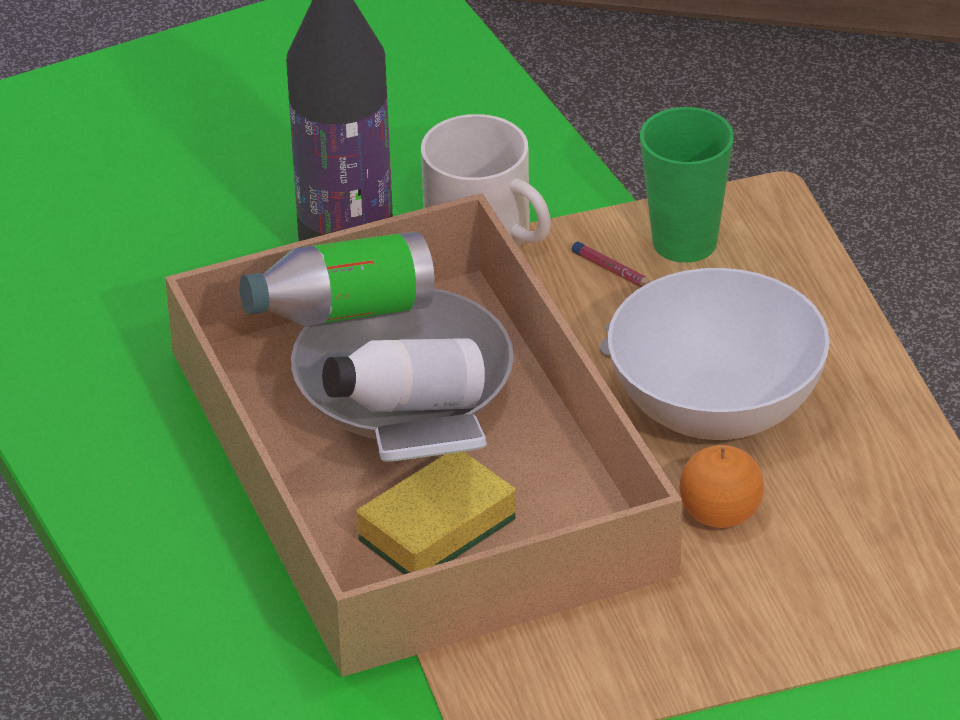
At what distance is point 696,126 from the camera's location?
297.3cm

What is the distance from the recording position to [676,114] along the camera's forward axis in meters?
2.967

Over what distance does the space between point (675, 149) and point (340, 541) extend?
456 mm

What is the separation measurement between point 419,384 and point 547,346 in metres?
0.121

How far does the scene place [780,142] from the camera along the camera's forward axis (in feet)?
14.509

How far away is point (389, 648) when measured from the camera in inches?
104.53

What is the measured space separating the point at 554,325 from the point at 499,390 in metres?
0.067

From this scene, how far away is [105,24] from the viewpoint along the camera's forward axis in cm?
462.9

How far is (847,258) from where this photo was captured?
9.813 feet

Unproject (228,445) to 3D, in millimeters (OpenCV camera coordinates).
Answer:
(-187, 64, 2815)

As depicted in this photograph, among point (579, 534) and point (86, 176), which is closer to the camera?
point (579, 534)

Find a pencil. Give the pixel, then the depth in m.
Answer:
[609,264], 2.979 m

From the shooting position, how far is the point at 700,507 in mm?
2732

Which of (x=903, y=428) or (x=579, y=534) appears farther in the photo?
(x=903, y=428)

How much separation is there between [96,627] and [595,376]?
0.407 meters

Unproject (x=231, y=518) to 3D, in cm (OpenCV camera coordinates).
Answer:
(-18.3, 11.7, 278.3)

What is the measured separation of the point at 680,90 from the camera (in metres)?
4.503

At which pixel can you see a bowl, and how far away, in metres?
(718,351), 2.895 metres

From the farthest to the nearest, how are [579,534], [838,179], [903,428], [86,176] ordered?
[838,179], [86,176], [903,428], [579,534]
